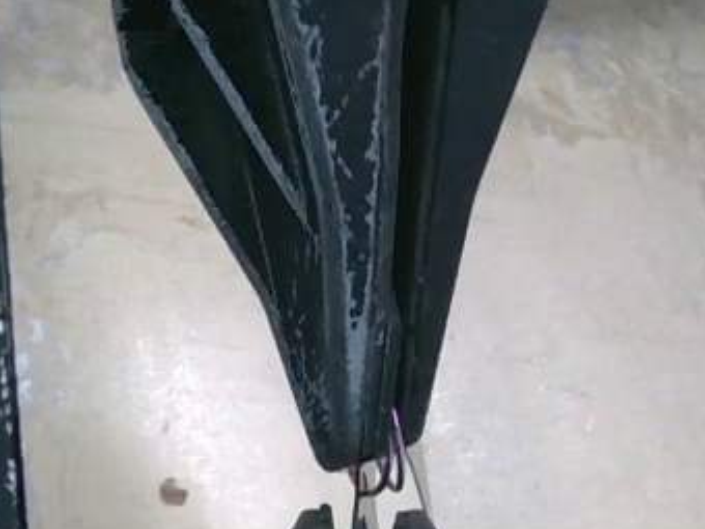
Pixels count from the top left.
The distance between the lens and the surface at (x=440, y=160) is 4.5 inches.
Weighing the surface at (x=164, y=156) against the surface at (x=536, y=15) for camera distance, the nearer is the surface at (x=536, y=15).
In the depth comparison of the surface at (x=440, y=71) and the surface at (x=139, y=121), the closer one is the surface at (x=440, y=71).
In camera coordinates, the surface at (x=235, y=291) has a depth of 18.2 inches.
